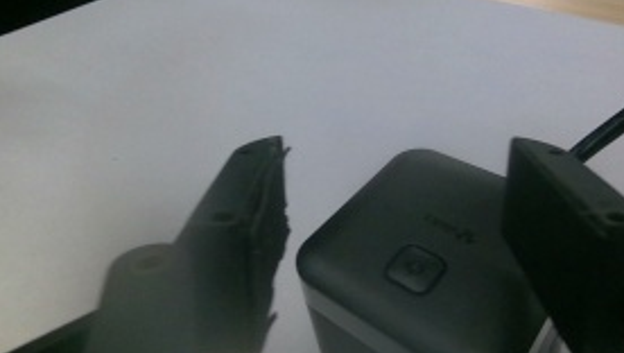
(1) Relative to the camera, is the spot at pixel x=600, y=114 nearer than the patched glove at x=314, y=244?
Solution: not in view
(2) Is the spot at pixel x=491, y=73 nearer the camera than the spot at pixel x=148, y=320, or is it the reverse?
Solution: the spot at pixel x=148, y=320
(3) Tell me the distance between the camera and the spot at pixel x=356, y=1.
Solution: about 0.392 m
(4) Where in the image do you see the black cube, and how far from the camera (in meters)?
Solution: x=428, y=293, 0.111 m
